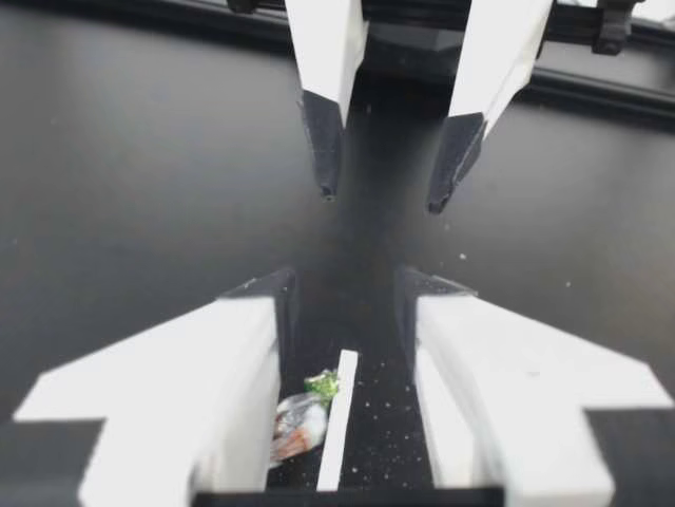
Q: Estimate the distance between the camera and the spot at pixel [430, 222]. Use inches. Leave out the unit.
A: 17.9
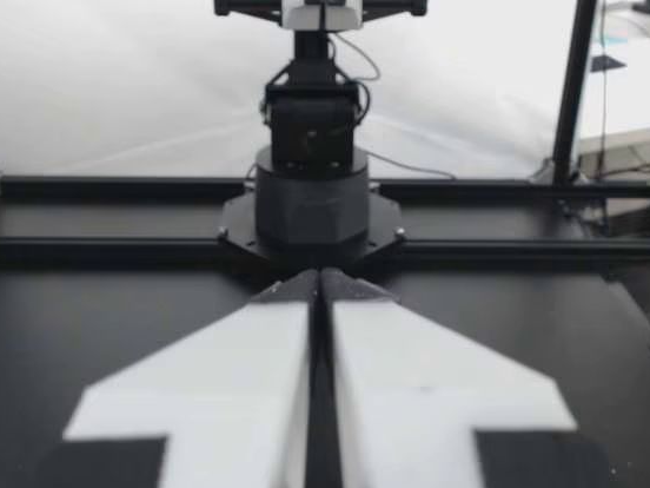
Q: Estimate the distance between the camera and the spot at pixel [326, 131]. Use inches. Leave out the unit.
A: 27.4
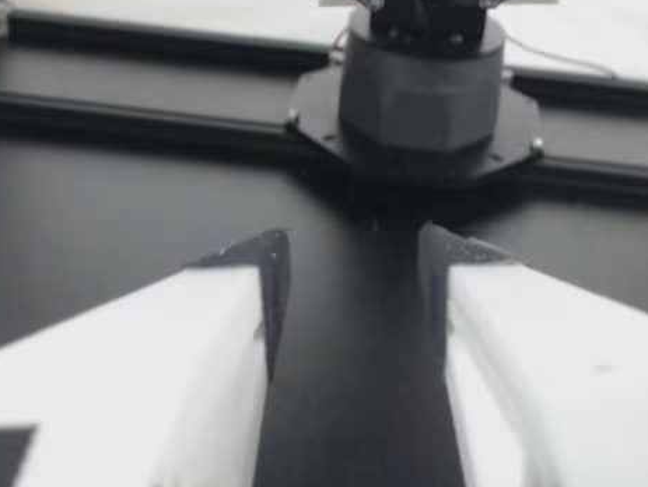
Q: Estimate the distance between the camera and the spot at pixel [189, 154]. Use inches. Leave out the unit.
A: 26.8
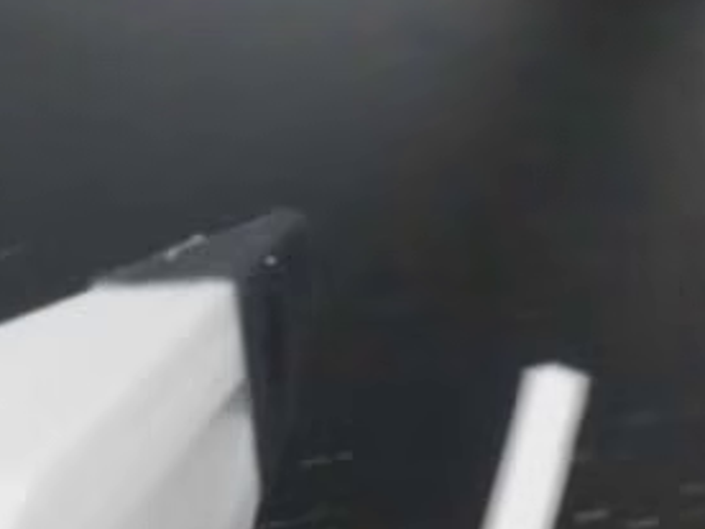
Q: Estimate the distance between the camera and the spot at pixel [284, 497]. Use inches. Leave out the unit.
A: 12.2
